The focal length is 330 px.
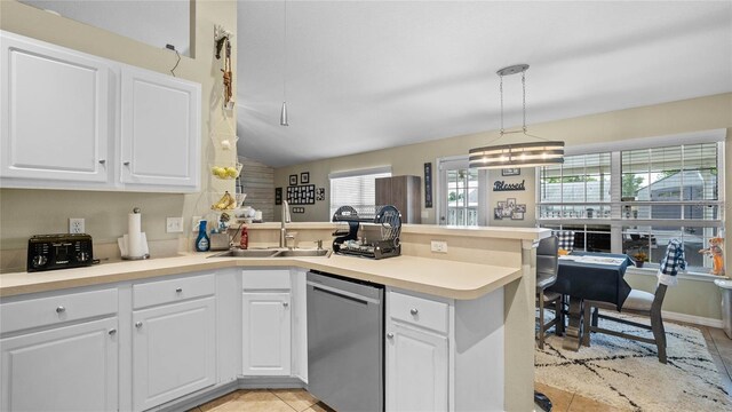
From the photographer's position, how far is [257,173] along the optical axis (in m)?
9.12

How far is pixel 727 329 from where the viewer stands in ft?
10.7

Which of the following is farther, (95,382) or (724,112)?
(724,112)

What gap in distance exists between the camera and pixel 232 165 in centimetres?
275

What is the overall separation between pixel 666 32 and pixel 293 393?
4.02 metres

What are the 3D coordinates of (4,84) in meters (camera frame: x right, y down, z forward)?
(-1.83, -0.62, 1.65)

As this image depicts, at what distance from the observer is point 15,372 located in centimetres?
145

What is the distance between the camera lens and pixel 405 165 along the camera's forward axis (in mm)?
6219

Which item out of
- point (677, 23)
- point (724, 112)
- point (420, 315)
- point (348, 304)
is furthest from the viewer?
point (724, 112)

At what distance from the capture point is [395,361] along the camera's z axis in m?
1.59

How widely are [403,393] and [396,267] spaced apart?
2.03ft

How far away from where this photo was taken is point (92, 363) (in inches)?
64.1

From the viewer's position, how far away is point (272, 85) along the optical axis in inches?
179

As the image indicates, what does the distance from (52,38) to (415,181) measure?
16.0 ft

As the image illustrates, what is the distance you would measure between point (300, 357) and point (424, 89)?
11.2 ft

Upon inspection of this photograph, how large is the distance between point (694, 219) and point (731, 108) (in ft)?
4.03

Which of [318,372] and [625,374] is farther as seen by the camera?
[625,374]

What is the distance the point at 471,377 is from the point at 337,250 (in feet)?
3.90

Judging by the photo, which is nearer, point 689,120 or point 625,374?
point 625,374

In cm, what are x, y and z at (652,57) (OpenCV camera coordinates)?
(266, -138, 303)

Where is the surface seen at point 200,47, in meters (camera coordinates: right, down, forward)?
(-1.33, -1.28, 2.63)

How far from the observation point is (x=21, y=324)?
1453mm

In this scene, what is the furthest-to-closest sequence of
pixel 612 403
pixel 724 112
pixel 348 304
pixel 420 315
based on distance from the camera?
pixel 724 112 > pixel 612 403 > pixel 348 304 > pixel 420 315
